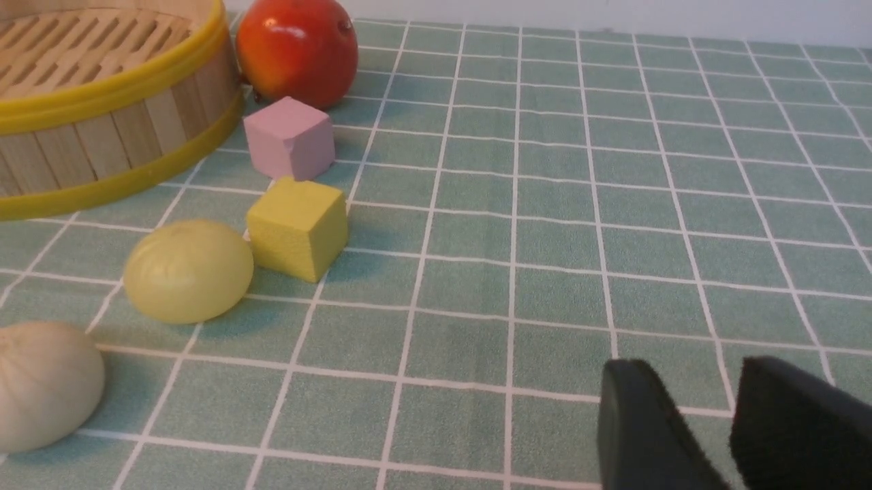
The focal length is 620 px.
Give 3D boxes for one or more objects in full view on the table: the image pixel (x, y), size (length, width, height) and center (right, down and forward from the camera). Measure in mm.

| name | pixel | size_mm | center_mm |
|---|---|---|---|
| yellow potato | [193, 271] | [53, 33, 39] | [-109, 17, 282] |
| yellow cube | [297, 229] | [36, 35, 35] | [-67, -5, 311] |

